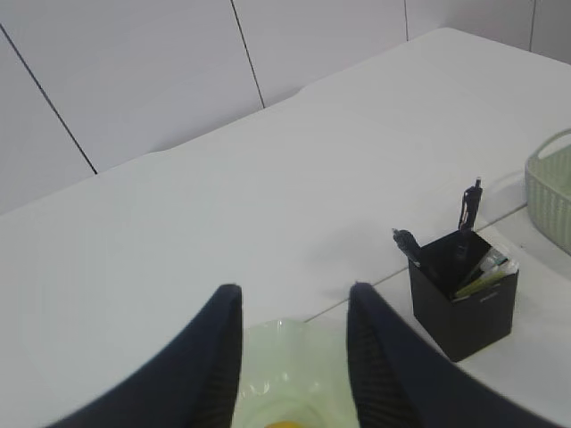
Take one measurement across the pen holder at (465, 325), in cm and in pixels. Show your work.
True span ≈ 12.6 cm
Edge pixels: (426, 245), (502, 337)
Span in pixels = sqrt((502 - 426)^2 + (337 - 245)^2) = 119 px
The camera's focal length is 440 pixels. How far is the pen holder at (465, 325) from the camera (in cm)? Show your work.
Distance from the camera = focal length * true span / span in pixels = 440 * 12.6 / 119 = 46.6 cm
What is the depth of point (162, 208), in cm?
82.0
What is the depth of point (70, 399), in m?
0.55
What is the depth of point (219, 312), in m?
0.10
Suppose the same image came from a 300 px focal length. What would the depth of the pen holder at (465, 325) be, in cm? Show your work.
Distance from the camera = focal length * true span / span in pixels = 300 * 12.6 / 119 = 31.8 cm
